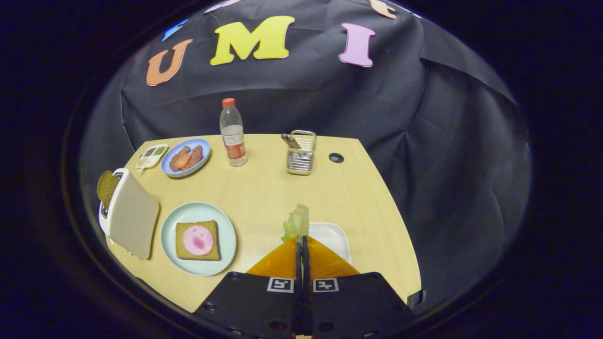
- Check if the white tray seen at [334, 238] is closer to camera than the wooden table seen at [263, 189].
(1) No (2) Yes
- 2
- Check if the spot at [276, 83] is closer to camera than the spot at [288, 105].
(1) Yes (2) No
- 1
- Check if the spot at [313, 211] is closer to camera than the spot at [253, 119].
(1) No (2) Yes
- 2
